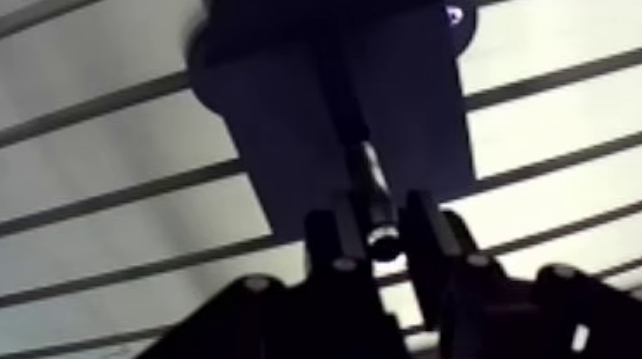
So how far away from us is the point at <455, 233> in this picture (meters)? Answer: 0.160 m.
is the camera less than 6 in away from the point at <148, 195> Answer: No.
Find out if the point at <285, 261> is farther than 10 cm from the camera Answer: Yes.
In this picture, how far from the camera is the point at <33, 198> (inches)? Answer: 11.9 in.
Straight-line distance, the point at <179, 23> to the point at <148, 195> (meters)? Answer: 0.093 m.
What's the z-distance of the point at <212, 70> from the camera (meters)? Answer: 0.195 m.
